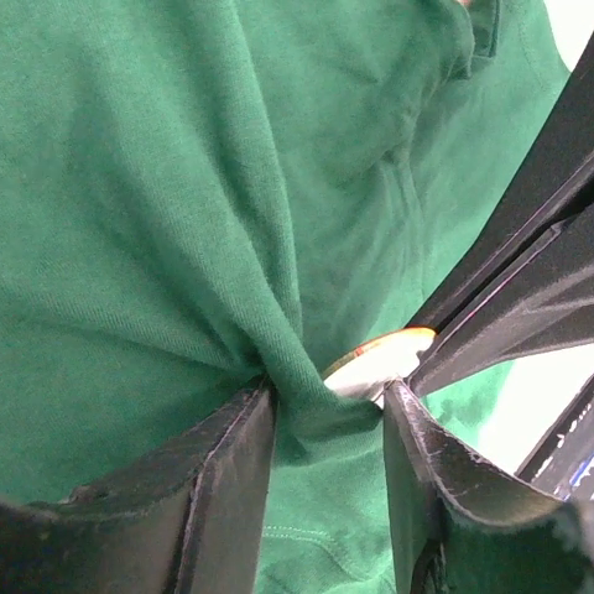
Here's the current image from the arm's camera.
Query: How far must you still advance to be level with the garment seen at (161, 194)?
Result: 0.019 m
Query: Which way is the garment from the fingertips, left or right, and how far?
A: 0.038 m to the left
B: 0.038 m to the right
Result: A
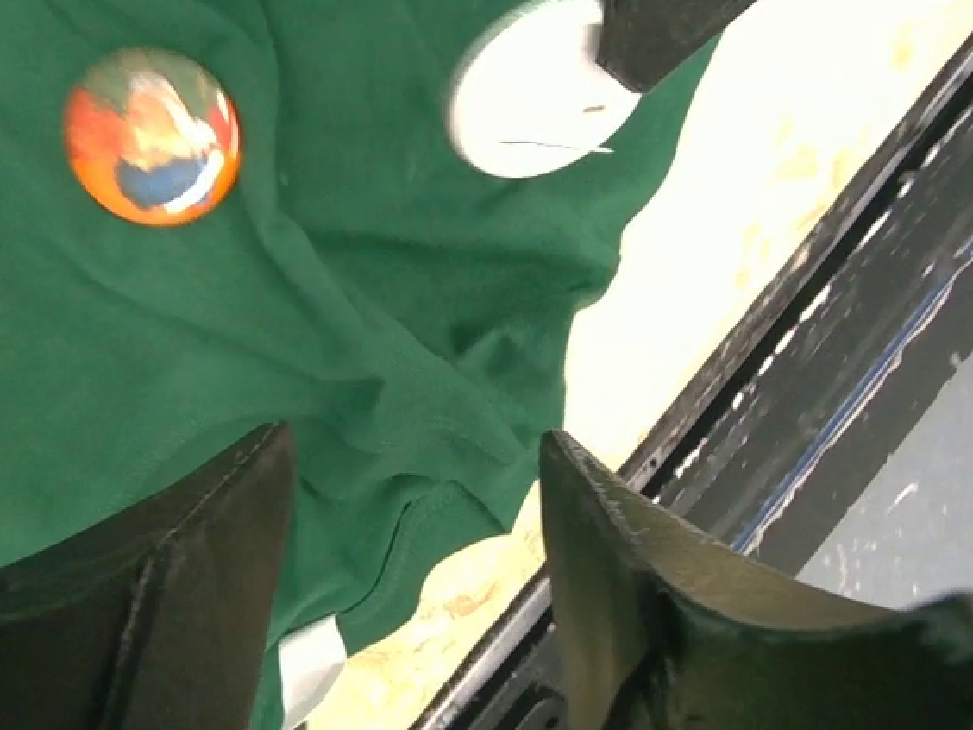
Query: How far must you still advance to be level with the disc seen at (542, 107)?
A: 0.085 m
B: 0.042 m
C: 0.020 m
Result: B
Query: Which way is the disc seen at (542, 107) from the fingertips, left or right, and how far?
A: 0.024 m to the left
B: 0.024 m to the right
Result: B
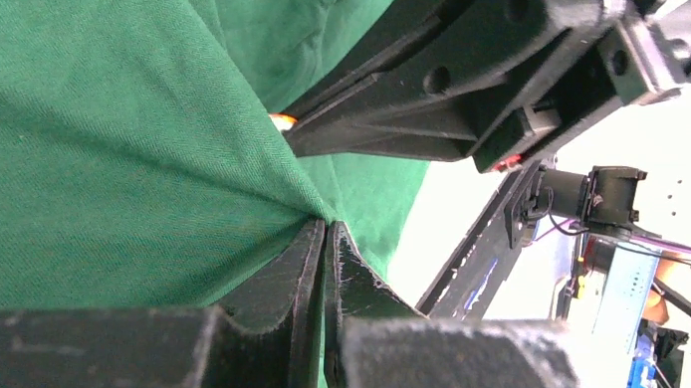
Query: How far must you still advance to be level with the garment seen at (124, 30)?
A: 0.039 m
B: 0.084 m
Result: A
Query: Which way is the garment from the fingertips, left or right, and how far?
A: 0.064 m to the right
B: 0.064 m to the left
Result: B
